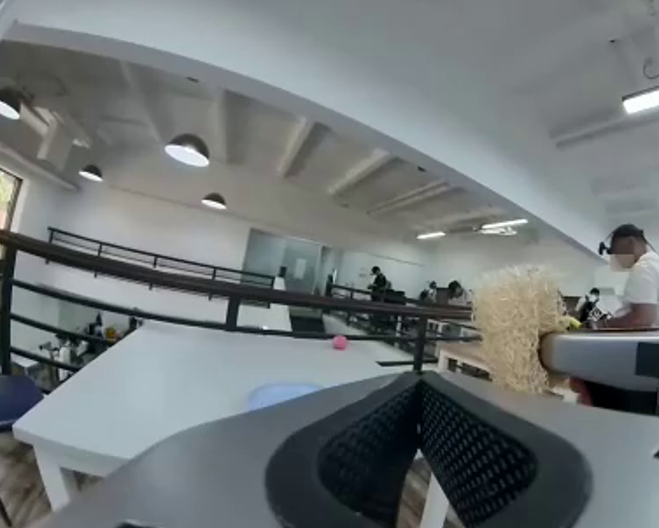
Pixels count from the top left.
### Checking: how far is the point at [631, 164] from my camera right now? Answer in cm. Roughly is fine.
212cm

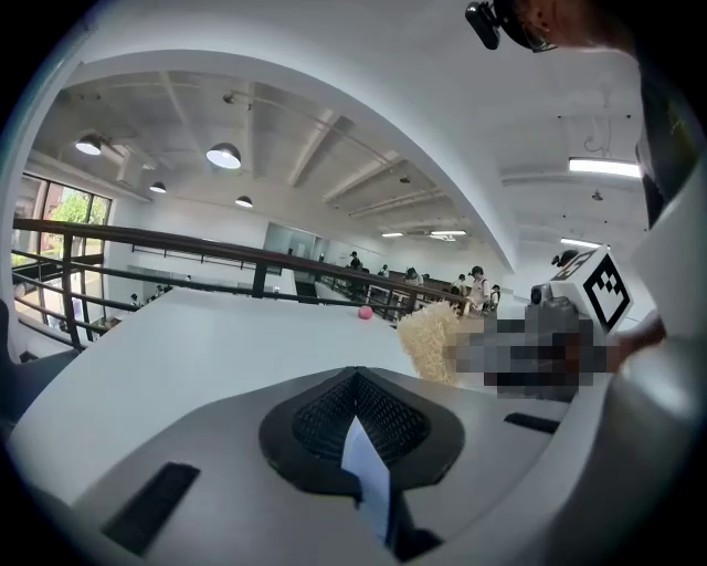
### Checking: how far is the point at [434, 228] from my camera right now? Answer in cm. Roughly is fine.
523cm

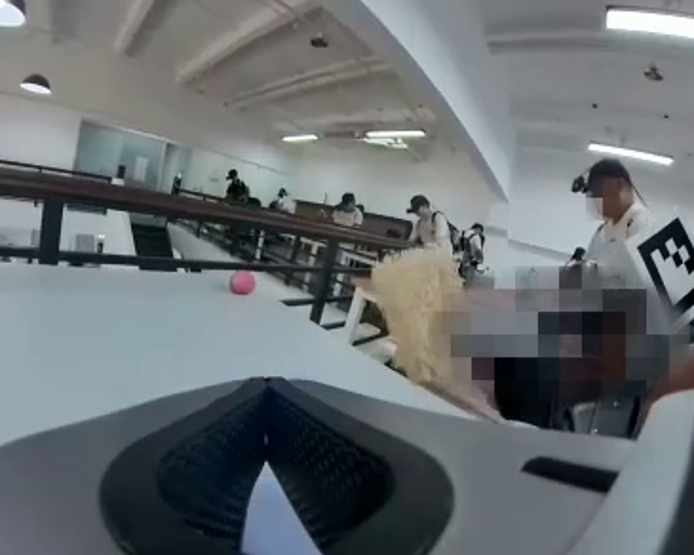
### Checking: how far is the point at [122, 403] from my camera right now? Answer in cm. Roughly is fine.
28cm

